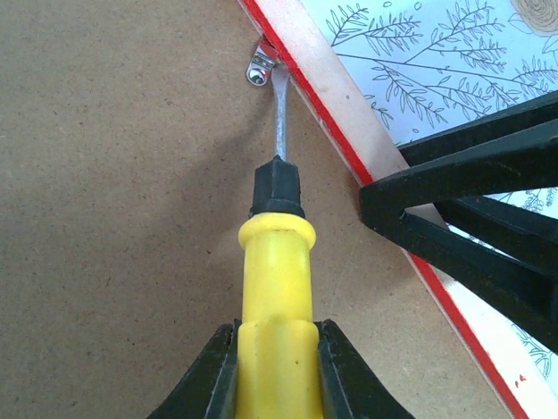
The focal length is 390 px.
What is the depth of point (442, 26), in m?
0.18
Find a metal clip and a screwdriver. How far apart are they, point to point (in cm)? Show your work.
Metal clip: pixel (263, 61), depth ~ 13.4 cm
Screwdriver: pixel (277, 354), depth ~ 7.3 cm
Difference across the image ~ 7.8 cm
Depth difference = 13.4 - 7.3 = 6.1 cm
Distance = sqrt(difference across the image**2 + depth difference**2) = sqrt(7.8**2 + 6.1**2) = 9.9 cm
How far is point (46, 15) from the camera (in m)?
0.12
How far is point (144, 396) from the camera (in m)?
0.11
